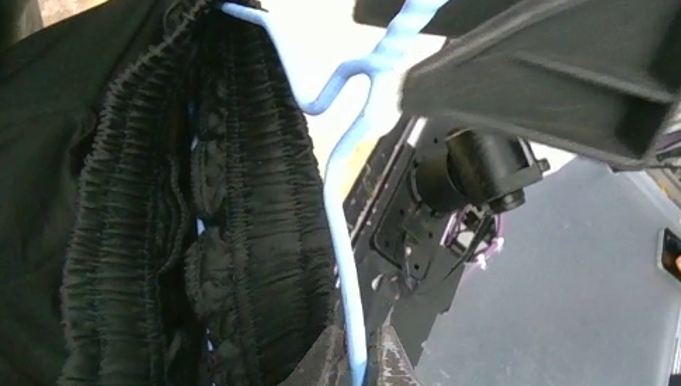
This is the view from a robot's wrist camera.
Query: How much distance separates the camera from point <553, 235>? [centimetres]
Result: 73.0
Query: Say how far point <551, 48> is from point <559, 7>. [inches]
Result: 0.5
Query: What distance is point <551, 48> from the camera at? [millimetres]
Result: 169
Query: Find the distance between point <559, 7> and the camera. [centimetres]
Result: 16.1
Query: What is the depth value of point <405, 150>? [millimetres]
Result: 633
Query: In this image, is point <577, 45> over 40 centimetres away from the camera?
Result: No
